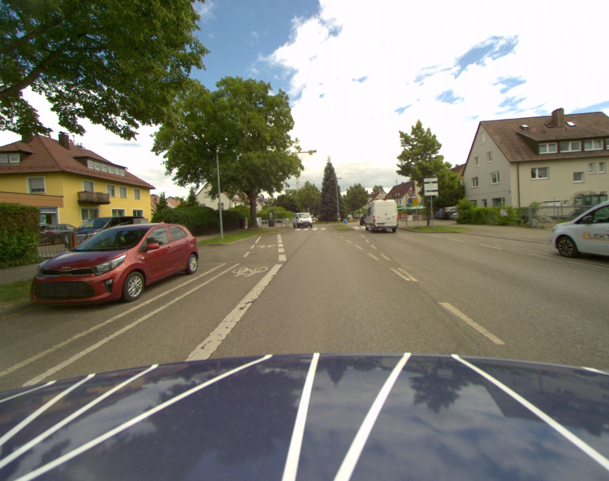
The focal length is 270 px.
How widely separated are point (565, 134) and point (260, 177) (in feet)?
112

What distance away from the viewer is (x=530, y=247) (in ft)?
35.5

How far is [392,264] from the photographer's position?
8.87 m

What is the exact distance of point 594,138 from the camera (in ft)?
87.2

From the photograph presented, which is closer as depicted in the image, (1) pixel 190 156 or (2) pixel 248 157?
(2) pixel 248 157

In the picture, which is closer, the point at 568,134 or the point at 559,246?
the point at 559,246

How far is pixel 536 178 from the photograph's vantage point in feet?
91.0

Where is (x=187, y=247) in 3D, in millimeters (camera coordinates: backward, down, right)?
(-7623, 161, -3208)

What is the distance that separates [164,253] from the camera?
21.5ft

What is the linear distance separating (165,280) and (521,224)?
71.1ft

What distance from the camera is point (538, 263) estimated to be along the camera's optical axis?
7784 millimetres

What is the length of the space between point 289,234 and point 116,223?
12373 millimetres

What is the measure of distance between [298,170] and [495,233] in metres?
20.1

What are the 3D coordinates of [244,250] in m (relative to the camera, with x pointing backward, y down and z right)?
(-14.13, 0.47, -3.06)

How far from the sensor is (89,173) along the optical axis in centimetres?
2885

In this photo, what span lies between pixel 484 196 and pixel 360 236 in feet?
81.8

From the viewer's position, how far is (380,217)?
2003 centimetres

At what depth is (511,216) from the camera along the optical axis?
64.2 ft

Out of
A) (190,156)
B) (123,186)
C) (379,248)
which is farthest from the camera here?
(123,186)

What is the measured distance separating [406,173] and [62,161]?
32900 mm

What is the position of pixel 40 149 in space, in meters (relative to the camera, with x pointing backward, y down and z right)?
(-27.64, -9.18, -26.42)

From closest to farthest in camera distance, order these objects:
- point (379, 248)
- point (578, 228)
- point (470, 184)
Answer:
1. point (578, 228)
2. point (379, 248)
3. point (470, 184)

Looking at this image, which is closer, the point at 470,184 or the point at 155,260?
the point at 155,260
